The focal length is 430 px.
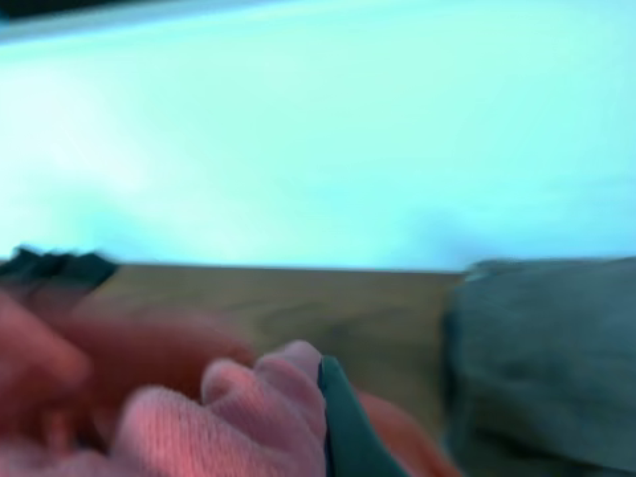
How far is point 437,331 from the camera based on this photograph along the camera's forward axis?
1.787ft

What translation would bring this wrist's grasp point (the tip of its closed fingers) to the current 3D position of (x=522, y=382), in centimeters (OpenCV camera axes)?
(19.1, 9.7, 30.5)

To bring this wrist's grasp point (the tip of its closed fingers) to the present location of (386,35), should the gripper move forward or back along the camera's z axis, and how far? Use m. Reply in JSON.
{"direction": "forward", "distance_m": 0.311}

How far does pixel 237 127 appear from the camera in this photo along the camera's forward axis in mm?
505

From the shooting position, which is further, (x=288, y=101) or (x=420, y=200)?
(x=420, y=200)

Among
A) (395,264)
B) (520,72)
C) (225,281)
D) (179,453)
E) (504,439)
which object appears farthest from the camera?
(225,281)

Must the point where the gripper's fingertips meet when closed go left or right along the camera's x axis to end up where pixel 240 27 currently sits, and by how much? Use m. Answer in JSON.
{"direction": "left", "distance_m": 0.074}

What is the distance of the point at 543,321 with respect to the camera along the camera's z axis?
451 mm

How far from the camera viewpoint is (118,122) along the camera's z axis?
0.53m

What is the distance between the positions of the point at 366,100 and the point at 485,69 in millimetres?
117

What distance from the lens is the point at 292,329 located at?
58.1 cm

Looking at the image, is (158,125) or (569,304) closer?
(569,304)

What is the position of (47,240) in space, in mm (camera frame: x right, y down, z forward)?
(-472, 3, 726)

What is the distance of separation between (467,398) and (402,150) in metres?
0.27

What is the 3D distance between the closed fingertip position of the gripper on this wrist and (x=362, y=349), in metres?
0.46

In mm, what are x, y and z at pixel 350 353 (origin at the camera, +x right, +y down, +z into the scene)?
(40, 144, 542)

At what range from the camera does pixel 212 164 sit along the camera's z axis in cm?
54.9

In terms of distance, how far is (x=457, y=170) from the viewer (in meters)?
0.49

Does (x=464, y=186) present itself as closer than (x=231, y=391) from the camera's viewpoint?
No

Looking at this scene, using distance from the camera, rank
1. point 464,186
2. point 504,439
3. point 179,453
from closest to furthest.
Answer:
point 179,453 → point 504,439 → point 464,186

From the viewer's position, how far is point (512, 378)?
0.41 metres

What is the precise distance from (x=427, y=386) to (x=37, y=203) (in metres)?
0.64

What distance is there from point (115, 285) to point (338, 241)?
0.38 meters

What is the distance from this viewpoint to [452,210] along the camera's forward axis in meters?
0.53

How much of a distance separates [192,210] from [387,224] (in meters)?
0.28

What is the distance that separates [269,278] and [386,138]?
0.29 meters

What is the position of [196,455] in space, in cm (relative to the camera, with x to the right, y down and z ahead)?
(-1.7, 3.1, 6.0)
